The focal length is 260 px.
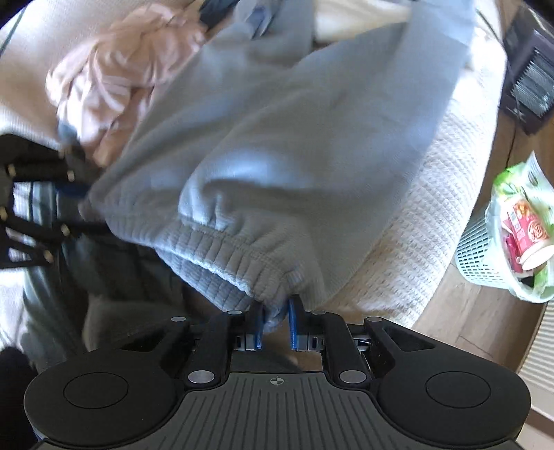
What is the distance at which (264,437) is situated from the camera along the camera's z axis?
0.125 feet

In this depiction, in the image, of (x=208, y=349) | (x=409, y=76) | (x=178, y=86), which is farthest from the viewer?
(x=178, y=86)

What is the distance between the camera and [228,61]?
26.7 centimetres

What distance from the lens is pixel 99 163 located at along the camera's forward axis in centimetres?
31.8

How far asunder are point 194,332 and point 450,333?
718 millimetres

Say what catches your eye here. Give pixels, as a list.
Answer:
- wooden plank floor [474,322]
- white mesh wastebasket [481,256]
- cream waffle-weave cover [426,222]

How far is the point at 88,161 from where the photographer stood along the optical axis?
31.4 centimetres

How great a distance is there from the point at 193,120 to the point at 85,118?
9.77 inches

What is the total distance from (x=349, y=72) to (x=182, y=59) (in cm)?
27.2

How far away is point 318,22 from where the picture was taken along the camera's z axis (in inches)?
10.23

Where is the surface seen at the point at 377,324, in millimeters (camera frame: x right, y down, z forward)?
(34, 29, 82)

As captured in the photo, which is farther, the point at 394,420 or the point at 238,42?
the point at 238,42

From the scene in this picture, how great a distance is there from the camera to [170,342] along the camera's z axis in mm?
71

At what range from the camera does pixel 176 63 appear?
0.316 m

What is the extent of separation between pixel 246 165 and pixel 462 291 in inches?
26.61

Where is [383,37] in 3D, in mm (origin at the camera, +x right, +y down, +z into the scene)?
(128, -246, 224)

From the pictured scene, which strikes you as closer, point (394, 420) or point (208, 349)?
point (394, 420)

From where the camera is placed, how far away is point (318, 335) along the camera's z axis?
8.6 centimetres
